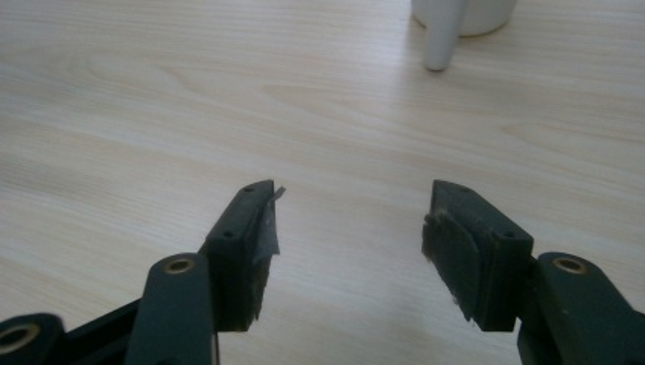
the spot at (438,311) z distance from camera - 5 inches
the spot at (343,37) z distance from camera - 10 inches
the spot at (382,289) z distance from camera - 6 inches
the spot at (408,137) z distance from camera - 7 inches
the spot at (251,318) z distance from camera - 3 inches
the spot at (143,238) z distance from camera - 7 inches
